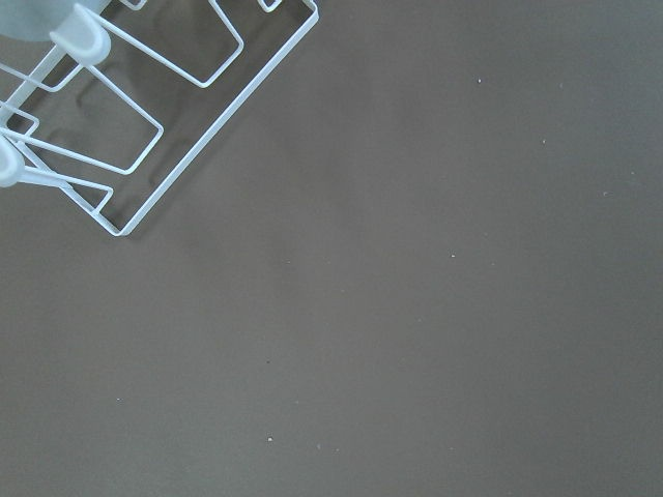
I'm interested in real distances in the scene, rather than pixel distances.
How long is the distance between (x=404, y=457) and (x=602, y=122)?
295 mm

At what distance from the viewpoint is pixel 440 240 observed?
0.37 meters

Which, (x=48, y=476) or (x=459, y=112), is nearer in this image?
(x=459, y=112)

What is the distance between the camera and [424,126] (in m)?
0.36

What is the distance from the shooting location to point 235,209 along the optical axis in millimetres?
370

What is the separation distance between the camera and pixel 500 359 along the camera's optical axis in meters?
0.37

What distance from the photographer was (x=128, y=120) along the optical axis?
0.37 meters

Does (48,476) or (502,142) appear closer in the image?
(502,142)

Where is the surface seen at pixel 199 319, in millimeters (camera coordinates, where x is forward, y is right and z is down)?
(375, -103, 53)

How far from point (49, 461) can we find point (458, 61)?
17.63 inches

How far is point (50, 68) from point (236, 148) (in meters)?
0.15

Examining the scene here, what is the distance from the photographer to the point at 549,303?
14.39 inches

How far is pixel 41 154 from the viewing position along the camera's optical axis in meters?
0.37

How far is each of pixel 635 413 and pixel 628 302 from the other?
86mm

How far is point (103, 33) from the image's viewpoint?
0.21 metres

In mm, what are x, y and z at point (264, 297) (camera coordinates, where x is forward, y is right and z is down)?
(373, -52, 36)

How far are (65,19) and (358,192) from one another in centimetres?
21.5

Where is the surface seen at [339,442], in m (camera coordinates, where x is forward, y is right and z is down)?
(0.377, 0.006, 0.150)

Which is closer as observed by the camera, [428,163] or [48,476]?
[428,163]

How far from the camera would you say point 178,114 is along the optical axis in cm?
36.6

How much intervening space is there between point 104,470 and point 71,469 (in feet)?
0.09
